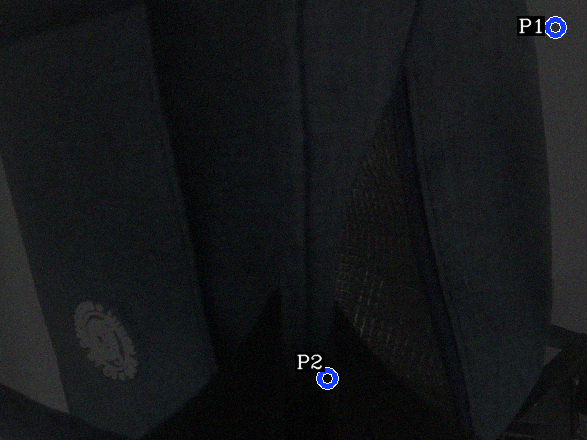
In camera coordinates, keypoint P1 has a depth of 19.4 inches.
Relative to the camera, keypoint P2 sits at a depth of 3.1 inches.
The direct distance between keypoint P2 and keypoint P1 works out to 21.4 inches.
